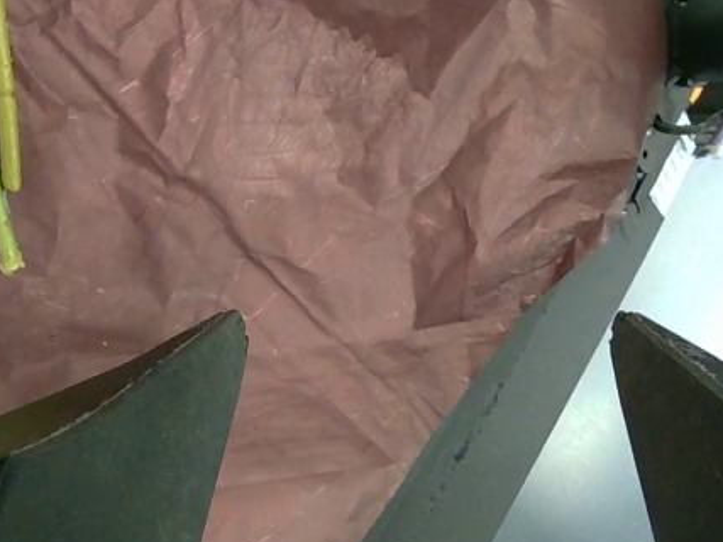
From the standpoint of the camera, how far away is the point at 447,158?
0.327 meters

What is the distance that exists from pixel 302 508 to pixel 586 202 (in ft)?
0.696

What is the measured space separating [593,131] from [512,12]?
7.9 centimetres

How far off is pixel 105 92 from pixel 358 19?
0.112 metres

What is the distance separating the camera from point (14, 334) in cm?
24.6

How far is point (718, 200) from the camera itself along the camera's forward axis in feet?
1.667

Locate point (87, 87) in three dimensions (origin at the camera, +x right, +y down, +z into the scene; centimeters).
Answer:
(-9.6, -6.5, 24.2)

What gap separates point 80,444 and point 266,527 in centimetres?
22.9

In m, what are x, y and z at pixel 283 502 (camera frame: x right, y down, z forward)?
(-0.034, 0.102, 0.302)

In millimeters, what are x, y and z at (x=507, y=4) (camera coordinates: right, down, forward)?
(72, -132, 319)

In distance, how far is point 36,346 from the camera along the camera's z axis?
251mm

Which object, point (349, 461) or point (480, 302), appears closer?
point (349, 461)

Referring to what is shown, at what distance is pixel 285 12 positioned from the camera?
27.5 centimetres

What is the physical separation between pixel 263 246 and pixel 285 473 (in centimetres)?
10.2

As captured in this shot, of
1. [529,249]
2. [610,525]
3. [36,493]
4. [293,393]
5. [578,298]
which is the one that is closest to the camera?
[36,493]

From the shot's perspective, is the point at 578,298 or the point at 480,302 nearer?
the point at 480,302

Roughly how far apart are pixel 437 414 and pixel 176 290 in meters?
0.149

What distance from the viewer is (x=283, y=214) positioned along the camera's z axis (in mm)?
294

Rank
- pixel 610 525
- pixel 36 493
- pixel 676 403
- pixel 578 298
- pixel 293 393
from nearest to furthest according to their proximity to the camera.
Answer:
1. pixel 36 493
2. pixel 676 403
3. pixel 293 393
4. pixel 578 298
5. pixel 610 525

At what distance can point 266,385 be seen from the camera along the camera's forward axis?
306mm

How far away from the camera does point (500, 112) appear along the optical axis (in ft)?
1.084

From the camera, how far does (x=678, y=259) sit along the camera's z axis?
1.598ft
